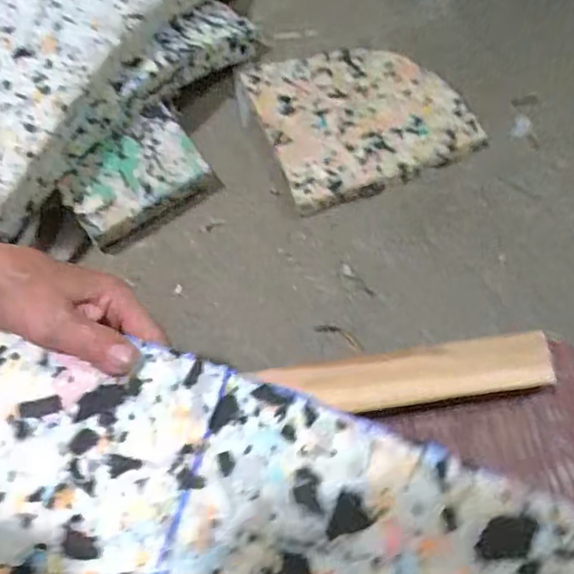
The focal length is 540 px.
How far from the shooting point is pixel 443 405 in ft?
1.564

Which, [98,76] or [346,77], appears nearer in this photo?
[98,76]

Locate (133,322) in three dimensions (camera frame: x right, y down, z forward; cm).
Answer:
(-10.0, 2.3, 35.4)

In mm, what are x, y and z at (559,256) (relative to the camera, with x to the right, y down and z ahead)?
(297, -33, 588)

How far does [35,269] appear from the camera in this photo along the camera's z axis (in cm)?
33.2

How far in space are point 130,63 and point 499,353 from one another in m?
0.483

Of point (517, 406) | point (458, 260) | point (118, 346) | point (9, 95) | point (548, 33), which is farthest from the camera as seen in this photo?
point (548, 33)

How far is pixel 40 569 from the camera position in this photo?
0.892ft

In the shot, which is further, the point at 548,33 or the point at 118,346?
the point at 548,33

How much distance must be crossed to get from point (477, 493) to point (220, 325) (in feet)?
1.023

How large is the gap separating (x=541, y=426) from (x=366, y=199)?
0.306 metres

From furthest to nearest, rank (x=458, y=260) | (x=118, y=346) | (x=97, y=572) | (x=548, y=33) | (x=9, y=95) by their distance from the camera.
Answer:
(x=548, y=33), (x=458, y=260), (x=9, y=95), (x=118, y=346), (x=97, y=572)

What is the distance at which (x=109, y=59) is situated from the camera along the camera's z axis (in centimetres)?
56.1

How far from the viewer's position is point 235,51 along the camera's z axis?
748mm

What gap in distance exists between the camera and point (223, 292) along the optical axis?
22.98 inches

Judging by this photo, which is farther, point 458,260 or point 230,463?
point 458,260

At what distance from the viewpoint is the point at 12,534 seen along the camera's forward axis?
11.07 inches

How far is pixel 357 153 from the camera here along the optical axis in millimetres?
652

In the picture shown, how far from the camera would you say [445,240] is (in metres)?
0.609

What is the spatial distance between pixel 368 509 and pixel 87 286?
0.219m

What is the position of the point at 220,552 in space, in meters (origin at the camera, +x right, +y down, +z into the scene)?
(-0.034, 0.138, 0.281)

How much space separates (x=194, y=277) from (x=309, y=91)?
1.027ft

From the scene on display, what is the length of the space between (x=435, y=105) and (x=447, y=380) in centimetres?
39.5
